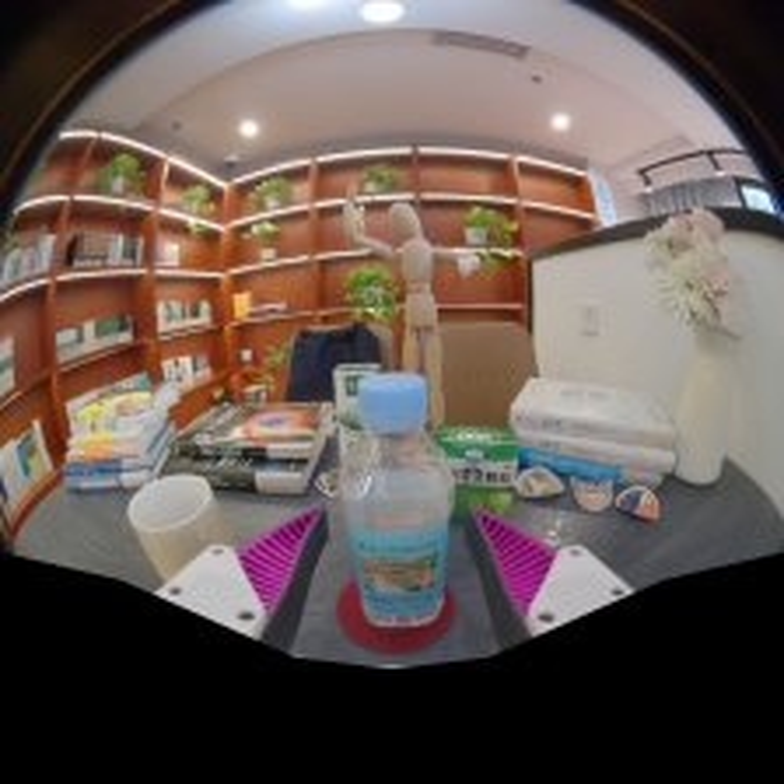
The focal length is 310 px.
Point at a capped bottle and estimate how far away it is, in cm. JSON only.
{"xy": [397, 512], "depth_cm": 12.8}
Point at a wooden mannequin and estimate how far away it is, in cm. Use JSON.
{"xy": [414, 274], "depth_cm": 31.7}
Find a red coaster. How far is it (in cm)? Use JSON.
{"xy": [393, 642], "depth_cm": 15.0}
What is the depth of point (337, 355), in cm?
97.3
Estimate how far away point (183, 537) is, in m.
0.147
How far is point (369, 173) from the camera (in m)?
1.827
